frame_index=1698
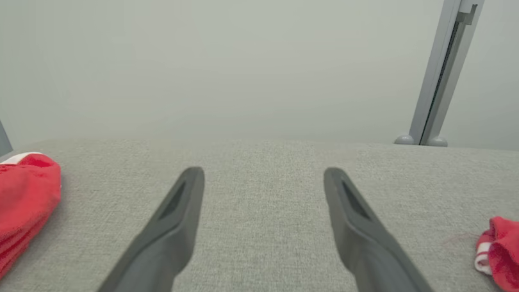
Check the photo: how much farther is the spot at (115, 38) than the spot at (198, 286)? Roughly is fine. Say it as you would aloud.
forty-four centimetres

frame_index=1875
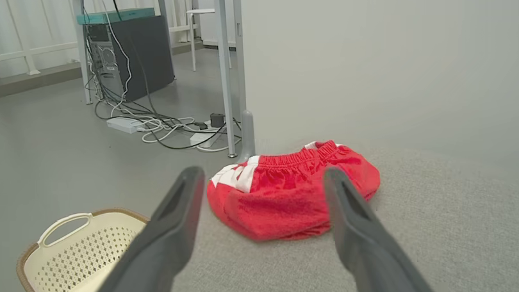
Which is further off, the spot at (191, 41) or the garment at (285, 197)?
the spot at (191, 41)

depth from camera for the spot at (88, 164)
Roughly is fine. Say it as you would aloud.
one hundred thirty centimetres

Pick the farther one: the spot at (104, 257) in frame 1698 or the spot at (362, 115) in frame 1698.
the spot at (362, 115) in frame 1698

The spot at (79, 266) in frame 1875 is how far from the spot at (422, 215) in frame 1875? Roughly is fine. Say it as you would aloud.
seventy-two centimetres

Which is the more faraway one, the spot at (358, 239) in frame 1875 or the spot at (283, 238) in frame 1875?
the spot at (283, 238) in frame 1875

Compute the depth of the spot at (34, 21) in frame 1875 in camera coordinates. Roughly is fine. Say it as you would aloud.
two hundred forty-two centimetres

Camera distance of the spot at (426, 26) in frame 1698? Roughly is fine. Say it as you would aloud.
fifty-five centimetres

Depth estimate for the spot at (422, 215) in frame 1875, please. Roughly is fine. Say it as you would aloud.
thirty-two centimetres

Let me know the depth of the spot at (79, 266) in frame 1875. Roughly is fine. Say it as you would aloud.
seventy centimetres

